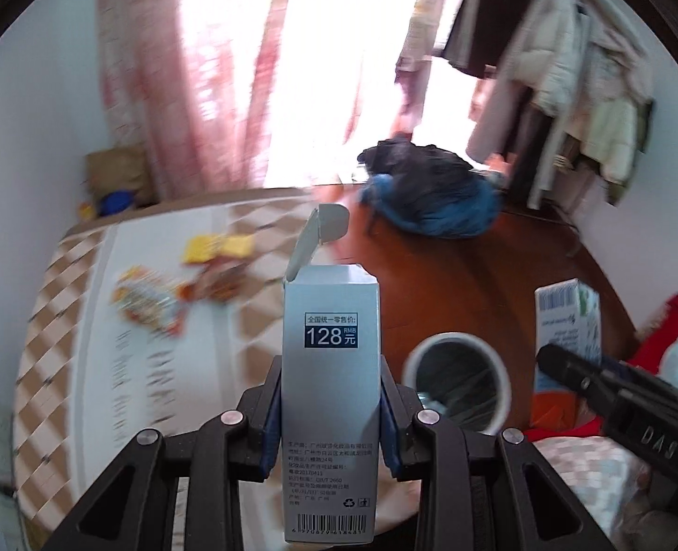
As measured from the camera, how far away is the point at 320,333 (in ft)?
0.31

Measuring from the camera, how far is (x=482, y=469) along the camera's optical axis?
58mm

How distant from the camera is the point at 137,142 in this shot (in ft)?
2.91

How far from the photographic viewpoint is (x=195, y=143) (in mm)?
832

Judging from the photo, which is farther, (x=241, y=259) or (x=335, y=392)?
(x=241, y=259)

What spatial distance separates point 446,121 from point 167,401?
1.50 metres

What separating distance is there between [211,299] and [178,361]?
3.97 inches

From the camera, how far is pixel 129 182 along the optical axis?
0.91m

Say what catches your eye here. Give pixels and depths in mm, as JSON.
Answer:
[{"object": "white-rimmed trash bin", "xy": [457, 345], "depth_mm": 605}]

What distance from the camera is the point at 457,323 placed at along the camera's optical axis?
0.95 metres

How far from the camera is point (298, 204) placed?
0.53 metres

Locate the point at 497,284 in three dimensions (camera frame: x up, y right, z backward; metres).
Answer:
(-0.031, 0.686, -1.111)

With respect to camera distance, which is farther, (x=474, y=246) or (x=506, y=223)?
(x=506, y=223)

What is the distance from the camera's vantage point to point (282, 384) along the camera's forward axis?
3.51 inches

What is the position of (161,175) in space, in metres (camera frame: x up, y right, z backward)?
(0.413, -0.711, -0.953)

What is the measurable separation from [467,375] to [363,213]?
0.85 m

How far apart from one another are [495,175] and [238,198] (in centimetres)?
110.9
